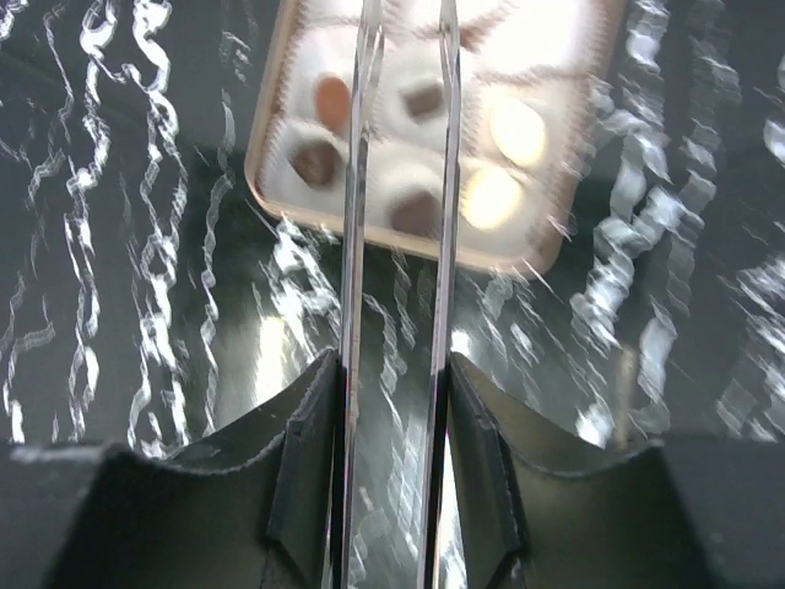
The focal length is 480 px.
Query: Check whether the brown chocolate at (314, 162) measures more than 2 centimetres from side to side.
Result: yes
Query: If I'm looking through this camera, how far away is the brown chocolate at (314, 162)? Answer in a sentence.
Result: Measured from the camera, the brown chocolate at (314, 162) is 32 centimetres away.
